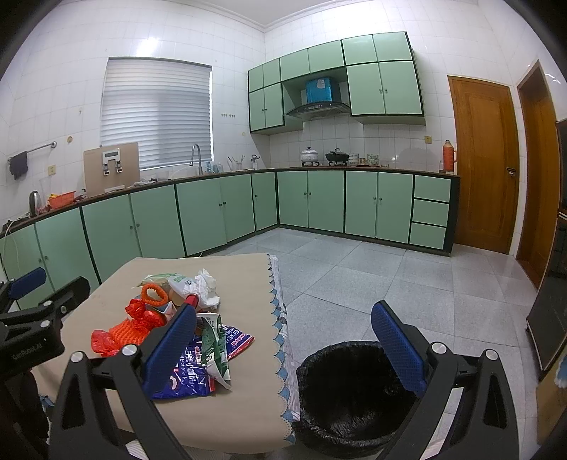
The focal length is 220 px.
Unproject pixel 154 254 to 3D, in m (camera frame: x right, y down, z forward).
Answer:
(-1.129, 0.117, 1.653)

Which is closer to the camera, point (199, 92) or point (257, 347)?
point (257, 347)

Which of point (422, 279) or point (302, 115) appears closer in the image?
point (422, 279)

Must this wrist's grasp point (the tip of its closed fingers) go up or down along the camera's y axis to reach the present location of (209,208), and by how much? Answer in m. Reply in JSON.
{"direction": "up", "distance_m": 0.350}

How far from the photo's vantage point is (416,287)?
4.300ft

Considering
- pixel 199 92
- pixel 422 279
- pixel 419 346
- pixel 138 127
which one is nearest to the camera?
pixel 419 346

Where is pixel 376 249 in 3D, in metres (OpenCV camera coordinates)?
(0.909, 0.090, 1.998)

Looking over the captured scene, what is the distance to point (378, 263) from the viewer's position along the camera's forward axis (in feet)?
5.68

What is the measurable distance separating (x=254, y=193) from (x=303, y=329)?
181.5 centimetres

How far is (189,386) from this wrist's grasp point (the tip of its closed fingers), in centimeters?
24.0

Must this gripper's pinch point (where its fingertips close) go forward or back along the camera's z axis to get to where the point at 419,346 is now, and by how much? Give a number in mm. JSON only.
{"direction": "back", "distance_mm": 58}

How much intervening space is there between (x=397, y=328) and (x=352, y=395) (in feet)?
2.15

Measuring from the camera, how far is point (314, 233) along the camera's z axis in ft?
8.59

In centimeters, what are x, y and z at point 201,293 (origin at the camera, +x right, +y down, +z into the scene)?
(-16.4, 10.5, 40.1)

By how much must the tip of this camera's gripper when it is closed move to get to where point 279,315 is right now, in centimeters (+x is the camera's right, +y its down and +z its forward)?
(-1.0, 10.7, 27.2)

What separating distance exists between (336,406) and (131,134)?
8.672ft

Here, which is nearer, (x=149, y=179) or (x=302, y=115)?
(x=149, y=179)

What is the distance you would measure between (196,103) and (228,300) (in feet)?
8.80

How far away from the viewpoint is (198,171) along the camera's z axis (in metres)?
2.29

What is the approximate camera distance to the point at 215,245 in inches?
85.27

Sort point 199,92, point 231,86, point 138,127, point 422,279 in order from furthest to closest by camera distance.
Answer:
point 231,86, point 199,92, point 138,127, point 422,279

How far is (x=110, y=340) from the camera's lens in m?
0.26

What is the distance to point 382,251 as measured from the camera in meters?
1.95

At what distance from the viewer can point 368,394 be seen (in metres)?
0.52

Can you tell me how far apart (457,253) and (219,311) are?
2344 mm

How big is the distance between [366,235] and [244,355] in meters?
2.14

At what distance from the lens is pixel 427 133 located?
1878 millimetres
